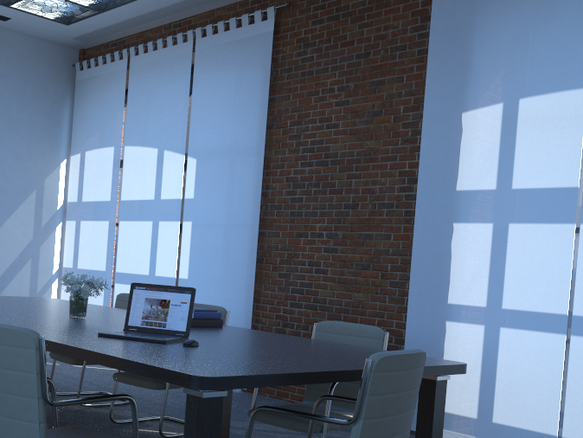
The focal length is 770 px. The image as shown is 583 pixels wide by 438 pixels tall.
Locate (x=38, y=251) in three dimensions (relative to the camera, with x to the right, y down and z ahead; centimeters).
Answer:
(-334, 42, 995)

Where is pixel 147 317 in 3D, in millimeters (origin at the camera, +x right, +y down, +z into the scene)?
(-776, 527, 4069)

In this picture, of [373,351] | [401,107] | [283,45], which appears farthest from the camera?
[283,45]

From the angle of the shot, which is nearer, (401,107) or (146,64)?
(401,107)

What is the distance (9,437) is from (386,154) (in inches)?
174

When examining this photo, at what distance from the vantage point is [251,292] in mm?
7498

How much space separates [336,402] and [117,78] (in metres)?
6.16

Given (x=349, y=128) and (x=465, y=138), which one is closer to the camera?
(x=465, y=138)

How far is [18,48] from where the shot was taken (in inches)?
386

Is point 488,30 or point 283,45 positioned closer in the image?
point 488,30

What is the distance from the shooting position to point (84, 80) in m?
10.1

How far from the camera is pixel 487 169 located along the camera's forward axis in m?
5.86

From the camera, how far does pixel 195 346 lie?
12.2 ft

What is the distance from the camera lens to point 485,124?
19.4ft

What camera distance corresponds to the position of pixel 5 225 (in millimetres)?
9629

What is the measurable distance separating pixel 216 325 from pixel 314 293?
2.10 metres

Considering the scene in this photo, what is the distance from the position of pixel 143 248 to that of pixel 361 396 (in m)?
6.24

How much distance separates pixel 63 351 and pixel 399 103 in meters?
4.07

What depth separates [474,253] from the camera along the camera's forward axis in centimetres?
585

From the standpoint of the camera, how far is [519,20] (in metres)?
5.83

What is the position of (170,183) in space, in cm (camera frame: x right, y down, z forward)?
(-135, -39, 859)

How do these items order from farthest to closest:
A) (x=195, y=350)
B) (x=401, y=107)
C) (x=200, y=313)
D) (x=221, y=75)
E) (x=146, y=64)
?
1. (x=146, y=64)
2. (x=221, y=75)
3. (x=401, y=107)
4. (x=200, y=313)
5. (x=195, y=350)

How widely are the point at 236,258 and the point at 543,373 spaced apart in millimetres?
3351
